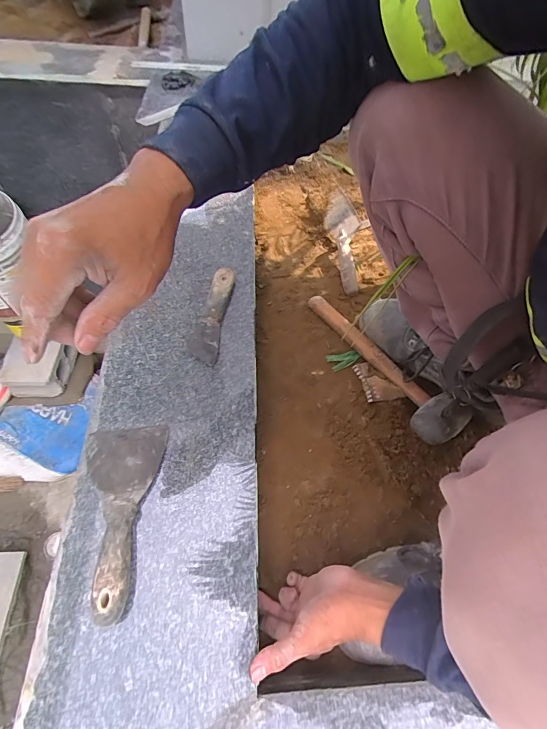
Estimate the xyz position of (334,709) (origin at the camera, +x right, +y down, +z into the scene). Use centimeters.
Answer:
(5.7, 32.0, 33.7)

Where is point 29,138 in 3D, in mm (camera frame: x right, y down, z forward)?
(-713, -658, 1060)

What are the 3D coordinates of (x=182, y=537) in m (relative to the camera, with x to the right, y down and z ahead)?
(-0.101, 0.191, 0.401)

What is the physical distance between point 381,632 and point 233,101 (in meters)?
0.46

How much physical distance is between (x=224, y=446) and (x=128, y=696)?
247 millimetres

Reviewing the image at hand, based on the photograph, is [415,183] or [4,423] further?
[4,423]

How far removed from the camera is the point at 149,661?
347 millimetres

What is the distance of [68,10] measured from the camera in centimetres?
143.2

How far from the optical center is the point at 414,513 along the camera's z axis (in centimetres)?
50.7

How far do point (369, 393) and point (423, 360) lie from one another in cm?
9.8

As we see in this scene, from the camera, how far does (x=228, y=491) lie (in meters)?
0.43

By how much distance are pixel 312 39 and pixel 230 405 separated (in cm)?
37.5

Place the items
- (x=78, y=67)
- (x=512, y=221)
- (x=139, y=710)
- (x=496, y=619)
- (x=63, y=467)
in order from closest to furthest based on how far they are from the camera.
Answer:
(x=496, y=619) → (x=512, y=221) → (x=139, y=710) → (x=78, y=67) → (x=63, y=467)

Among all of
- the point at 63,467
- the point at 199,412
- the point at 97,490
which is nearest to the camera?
the point at 97,490

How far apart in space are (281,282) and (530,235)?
484 millimetres

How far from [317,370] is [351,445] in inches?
5.76

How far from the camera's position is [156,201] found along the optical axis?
237 millimetres

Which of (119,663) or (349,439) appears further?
(349,439)

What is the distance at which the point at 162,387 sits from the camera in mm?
493

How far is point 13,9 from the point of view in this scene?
4.530 ft

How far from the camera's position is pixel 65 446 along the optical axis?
55.48 inches

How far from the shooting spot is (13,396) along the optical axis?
1531 millimetres
